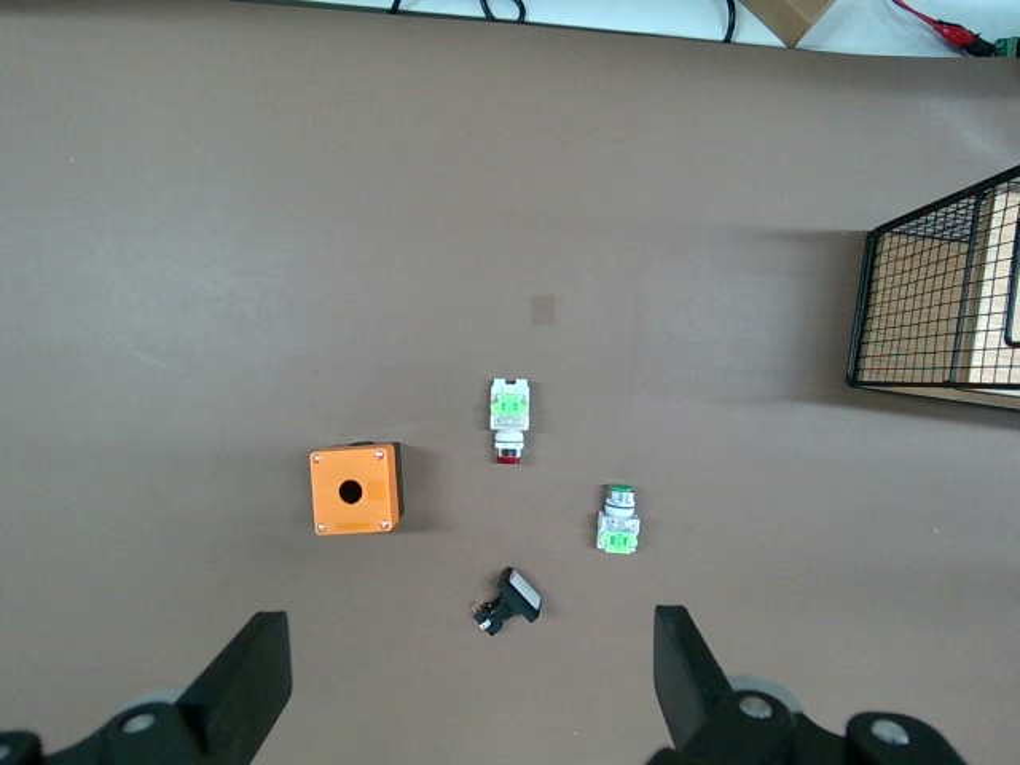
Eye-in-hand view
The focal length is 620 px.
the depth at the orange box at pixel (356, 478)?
56.2cm
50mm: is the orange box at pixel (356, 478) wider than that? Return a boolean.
true
